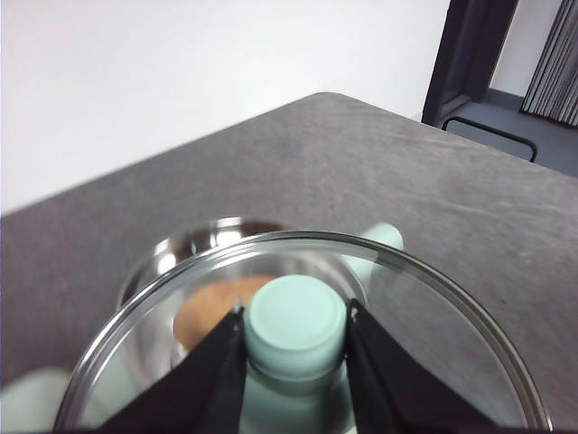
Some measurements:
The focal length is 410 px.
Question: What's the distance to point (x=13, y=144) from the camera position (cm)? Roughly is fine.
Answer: around 50 cm

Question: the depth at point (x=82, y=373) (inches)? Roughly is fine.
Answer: around 6 in

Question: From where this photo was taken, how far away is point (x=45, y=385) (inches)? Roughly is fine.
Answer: around 10 in

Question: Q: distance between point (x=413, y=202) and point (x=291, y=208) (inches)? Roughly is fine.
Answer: around 7 in

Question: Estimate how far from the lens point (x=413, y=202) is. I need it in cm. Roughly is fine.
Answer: around 61 cm

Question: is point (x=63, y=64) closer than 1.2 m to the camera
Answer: yep

